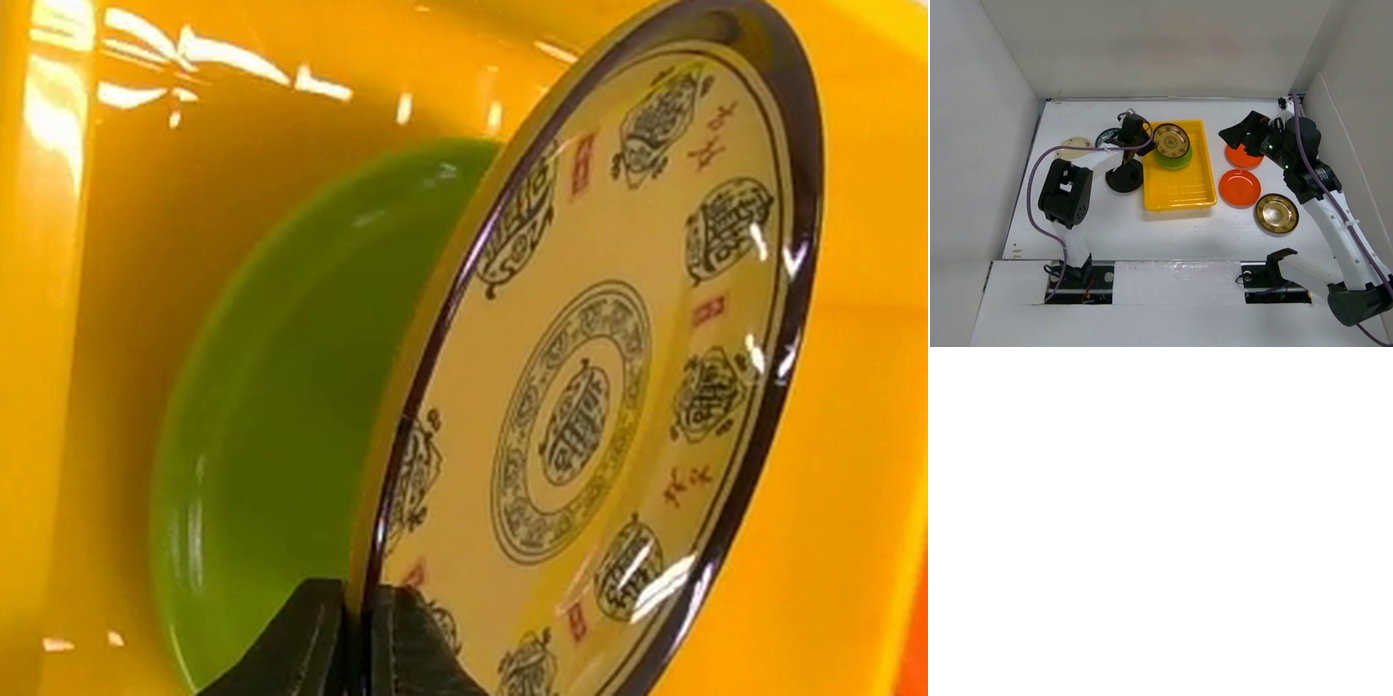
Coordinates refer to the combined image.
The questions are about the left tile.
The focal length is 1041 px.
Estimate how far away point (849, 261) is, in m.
0.274
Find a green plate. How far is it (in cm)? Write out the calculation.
Pixel: (247, 450)
Edges: (188, 681), (369, 165)
Apparent size = √((369 - 188)² + (681 - 165)²) = 547 px
Physical size ≈ 10.1 cm
Depth = focal length × physical size / apparent size = 1041 × 10.1 / 547 = 19.2 cm
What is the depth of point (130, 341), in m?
0.194
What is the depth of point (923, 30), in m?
0.230
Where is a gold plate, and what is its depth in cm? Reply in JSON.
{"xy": [605, 370], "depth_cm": 19.8}
